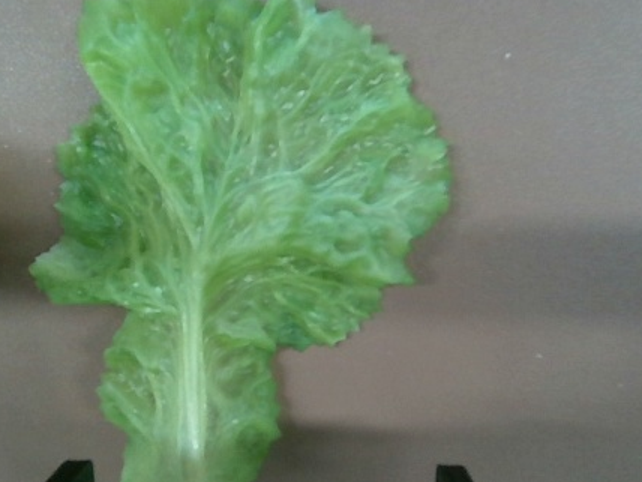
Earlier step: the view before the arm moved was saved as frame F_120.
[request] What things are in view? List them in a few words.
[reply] Green leaf, brownish surface, two black tips
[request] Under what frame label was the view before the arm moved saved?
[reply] Frame F_120
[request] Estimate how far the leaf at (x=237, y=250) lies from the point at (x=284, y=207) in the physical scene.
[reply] ~1.8 cm
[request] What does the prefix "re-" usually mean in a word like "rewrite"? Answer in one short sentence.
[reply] It usually means "again".
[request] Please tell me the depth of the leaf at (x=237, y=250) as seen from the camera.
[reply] ~16.3 cm
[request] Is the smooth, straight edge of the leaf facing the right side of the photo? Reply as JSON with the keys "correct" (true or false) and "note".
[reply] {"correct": false, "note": "The leaf's edge on the right is jagged and curved, not smooth and straight."}
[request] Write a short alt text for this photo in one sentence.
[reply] A frilly green lettuce-like leaf lies on a plain brownish surface.
